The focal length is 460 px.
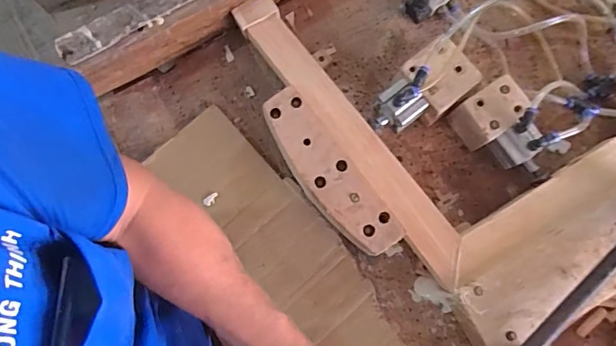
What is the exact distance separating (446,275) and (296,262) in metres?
0.196

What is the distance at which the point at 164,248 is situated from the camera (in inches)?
14.90

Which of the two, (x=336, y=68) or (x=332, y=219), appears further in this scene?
(x=336, y=68)

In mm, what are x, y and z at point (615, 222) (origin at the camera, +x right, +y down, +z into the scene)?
(391, 64, 608)

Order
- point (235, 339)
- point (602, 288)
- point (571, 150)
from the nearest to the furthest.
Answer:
point (235, 339) < point (602, 288) < point (571, 150)

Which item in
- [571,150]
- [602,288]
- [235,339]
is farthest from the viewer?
[571,150]

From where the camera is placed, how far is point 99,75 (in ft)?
2.048

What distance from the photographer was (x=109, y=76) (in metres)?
0.634

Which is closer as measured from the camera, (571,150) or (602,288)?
(602,288)

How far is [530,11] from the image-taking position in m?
0.728

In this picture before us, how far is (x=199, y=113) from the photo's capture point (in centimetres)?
67.5

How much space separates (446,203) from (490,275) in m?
0.115

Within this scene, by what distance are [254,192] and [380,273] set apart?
0.686 ft

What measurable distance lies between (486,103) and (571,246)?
21.0 cm

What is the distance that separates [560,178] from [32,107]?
612 mm

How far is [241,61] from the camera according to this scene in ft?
2.249

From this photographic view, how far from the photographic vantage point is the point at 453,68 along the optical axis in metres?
0.626

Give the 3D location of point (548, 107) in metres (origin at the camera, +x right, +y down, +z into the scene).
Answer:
(0.350, -0.095, 0.694)

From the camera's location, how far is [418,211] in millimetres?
601

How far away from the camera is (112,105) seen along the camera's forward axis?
68.5 cm

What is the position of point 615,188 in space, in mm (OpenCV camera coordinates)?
(401, 21, 624)

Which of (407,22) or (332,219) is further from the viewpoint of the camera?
(407,22)

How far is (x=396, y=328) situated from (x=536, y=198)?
252 millimetres
